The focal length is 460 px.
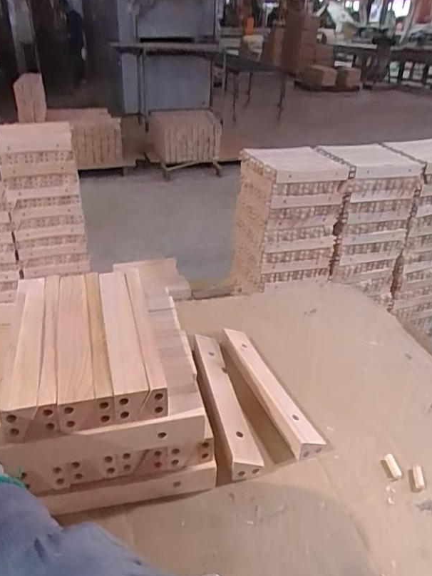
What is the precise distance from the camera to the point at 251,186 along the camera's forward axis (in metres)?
1.524

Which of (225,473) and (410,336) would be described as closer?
(225,473)

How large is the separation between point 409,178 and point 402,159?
0.119 meters

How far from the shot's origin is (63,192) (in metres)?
1.662

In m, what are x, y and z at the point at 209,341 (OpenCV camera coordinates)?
(-0.010, 0.085, 0.738)

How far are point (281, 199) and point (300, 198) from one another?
0.060 metres

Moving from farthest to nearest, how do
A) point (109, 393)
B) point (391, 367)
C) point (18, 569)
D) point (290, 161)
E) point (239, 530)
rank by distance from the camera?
point (290, 161)
point (391, 367)
point (239, 530)
point (109, 393)
point (18, 569)

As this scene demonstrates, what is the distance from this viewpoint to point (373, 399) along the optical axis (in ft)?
2.196

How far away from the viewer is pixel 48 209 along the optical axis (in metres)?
1.677

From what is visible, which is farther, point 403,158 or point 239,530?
point 403,158

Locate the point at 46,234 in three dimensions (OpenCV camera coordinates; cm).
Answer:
(-63.9, -20.0, 173.8)

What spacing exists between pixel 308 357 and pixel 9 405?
47.8 centimetres

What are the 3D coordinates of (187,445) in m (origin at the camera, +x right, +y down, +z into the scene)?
(-0.031, 0.170, 0.496)

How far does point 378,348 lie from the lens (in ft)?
2.505

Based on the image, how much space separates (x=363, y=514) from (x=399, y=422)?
15.8 centimetres

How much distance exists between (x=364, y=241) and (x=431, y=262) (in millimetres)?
343

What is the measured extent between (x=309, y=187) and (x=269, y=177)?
128mm

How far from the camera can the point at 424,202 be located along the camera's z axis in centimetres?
156.6

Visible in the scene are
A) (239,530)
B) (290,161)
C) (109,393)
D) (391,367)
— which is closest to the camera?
(109,393)

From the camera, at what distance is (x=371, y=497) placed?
0.535 m

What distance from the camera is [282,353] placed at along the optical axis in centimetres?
76.2

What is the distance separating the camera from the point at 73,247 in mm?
1777

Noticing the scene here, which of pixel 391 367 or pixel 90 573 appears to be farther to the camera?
pixel 391 367
